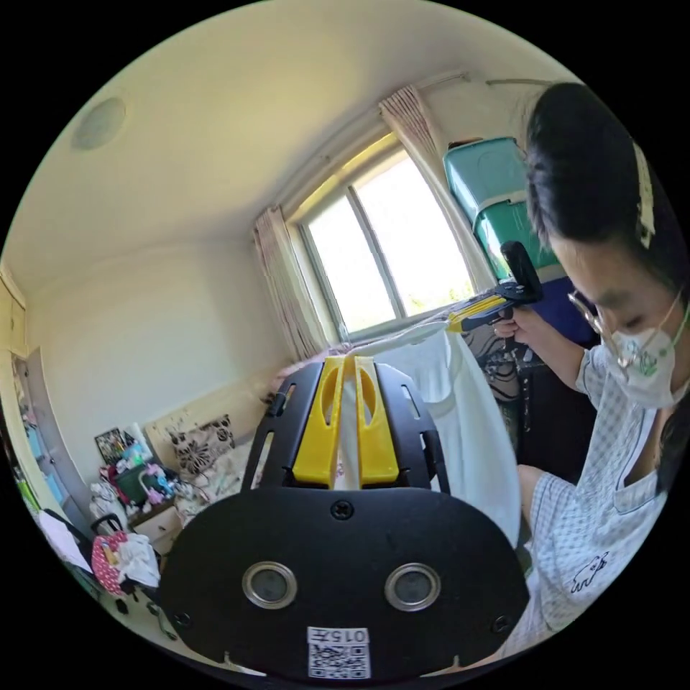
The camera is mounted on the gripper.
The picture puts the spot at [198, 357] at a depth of 2.06m.
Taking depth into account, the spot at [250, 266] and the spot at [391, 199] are 2.22m apart.
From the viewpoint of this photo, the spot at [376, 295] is 2.15m away.
